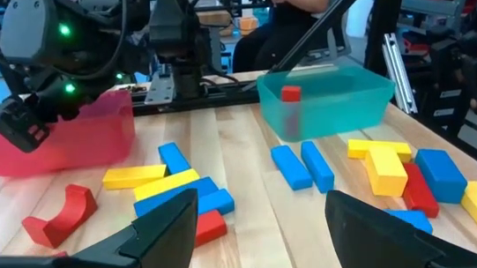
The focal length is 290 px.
Question: The blue block located at (447, 182) right of the gripper? True or false?
Answer: True

Question: Move the jaws to point at the red oblong block located at (212, 227): how far each way (cm)? Roughly is fine. Say it as you would aloud.
Answer: Left three centimetres, down eleven centimetres

Question: Sideways distance, fingertips to the pink tray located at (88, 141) (cm)? Roughly is fine. Say it as you would aloud.
Answer: Left twenty centimetres

Question: remaining TCP advance to the pink tray (cm)? Roughly is fine. Say it as you would aloud.
Answer: Twenty-five centimetres

